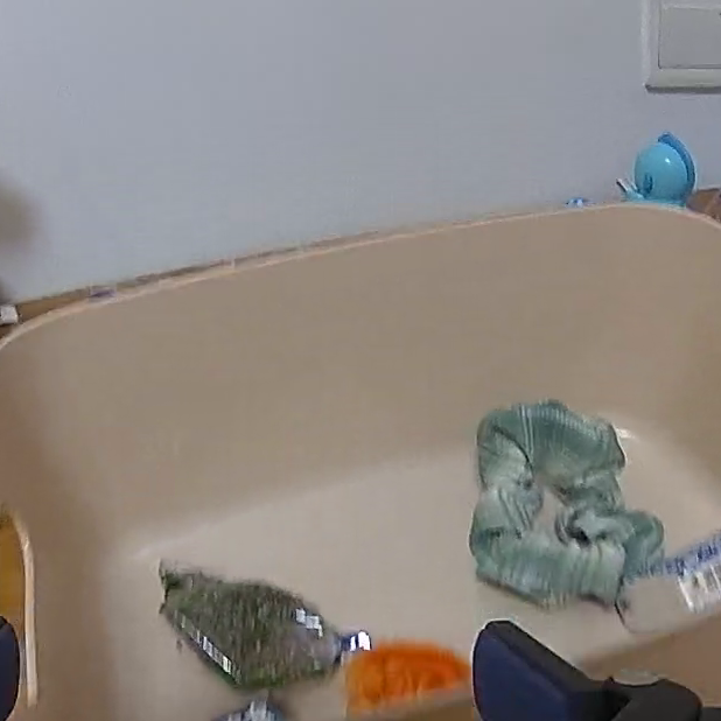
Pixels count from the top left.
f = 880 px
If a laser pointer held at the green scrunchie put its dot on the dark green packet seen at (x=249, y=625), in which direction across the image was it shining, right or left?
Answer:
left
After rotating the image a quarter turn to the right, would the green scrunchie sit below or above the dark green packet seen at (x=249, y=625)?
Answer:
below
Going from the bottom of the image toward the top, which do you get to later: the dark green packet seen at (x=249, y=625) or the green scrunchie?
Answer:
the green scrunchie
